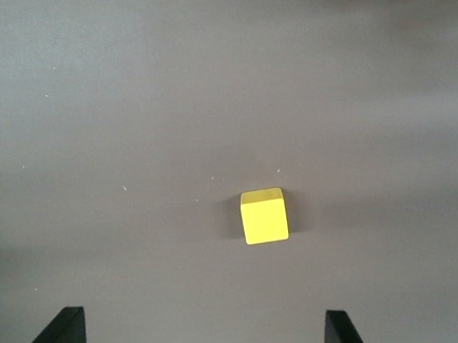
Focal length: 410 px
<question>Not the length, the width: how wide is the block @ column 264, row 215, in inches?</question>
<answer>~1.9 inches</answer>
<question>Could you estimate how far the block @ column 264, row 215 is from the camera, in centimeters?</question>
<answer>~45.8 centimeters</answer>
